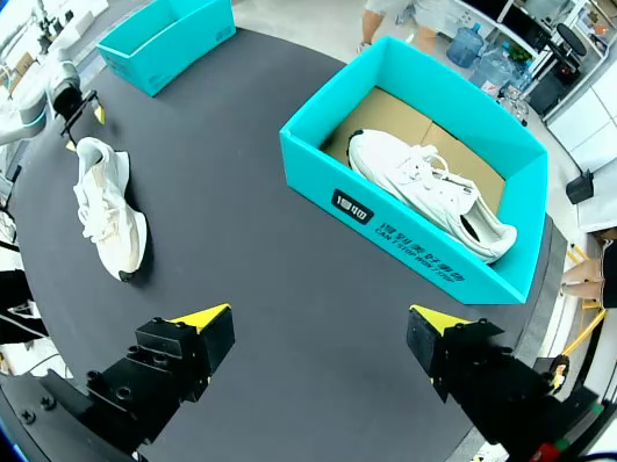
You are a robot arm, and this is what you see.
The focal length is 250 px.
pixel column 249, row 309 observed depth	341 mm
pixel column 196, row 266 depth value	354 mm
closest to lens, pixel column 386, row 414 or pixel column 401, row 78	pixel column 386, row 414
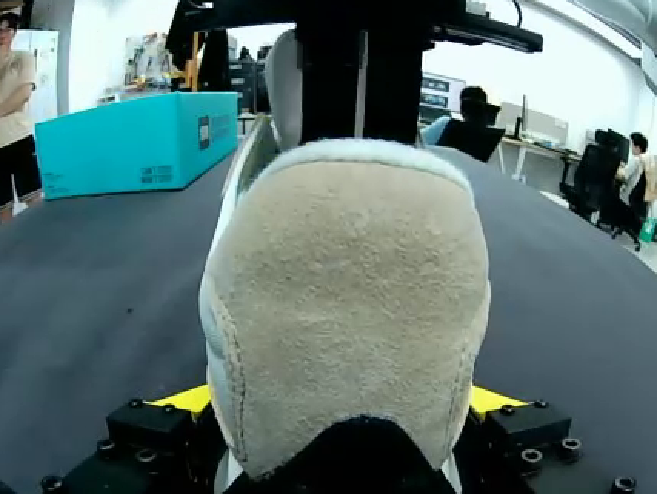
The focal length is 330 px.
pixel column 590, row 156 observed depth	2190 mm
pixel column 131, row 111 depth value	368 mm
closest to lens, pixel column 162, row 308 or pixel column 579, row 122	pixel column 162, row 308
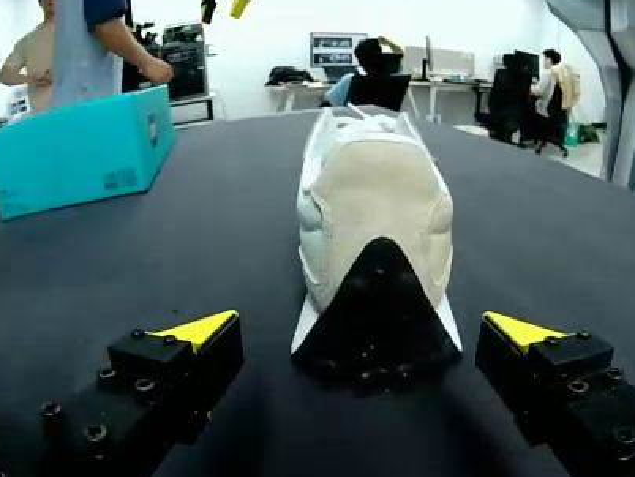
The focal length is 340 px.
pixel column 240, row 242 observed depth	302 mm
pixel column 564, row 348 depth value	67 mm
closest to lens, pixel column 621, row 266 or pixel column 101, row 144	pixel column 621, row 266
